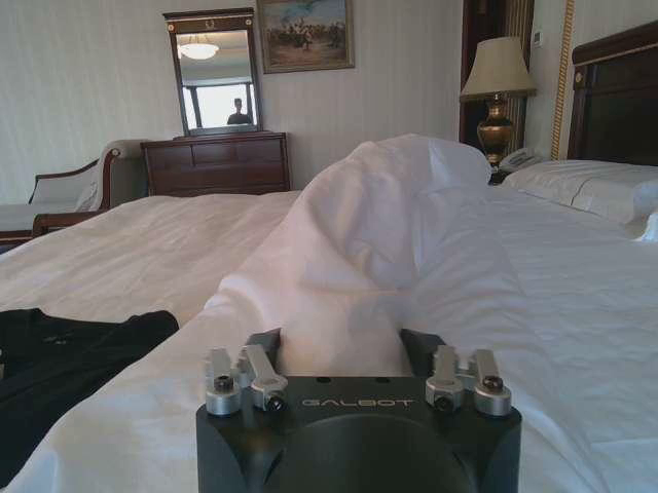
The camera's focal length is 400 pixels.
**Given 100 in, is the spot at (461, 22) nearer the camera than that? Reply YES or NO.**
NO.

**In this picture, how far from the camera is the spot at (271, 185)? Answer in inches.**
Approximately 130.2 in.

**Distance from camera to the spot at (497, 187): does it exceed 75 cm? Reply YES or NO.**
YES.

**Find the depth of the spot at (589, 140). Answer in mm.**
Approximately 1882 mm.

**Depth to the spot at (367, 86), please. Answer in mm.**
Approximately 3573 mm.

